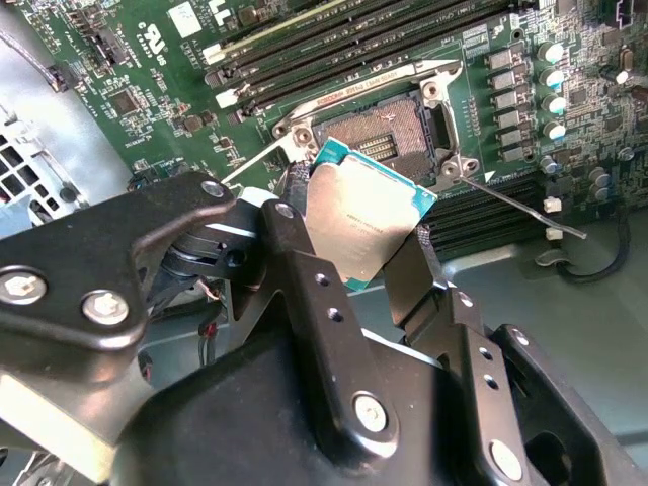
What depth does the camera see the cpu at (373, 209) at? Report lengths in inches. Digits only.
5.8
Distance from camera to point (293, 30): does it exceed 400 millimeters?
No.
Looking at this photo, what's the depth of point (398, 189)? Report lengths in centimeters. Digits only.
14.4
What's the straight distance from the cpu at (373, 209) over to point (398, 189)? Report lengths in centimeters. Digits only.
1.1
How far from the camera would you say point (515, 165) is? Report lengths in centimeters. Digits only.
22.7
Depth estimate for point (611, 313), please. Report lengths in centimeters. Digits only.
20.1
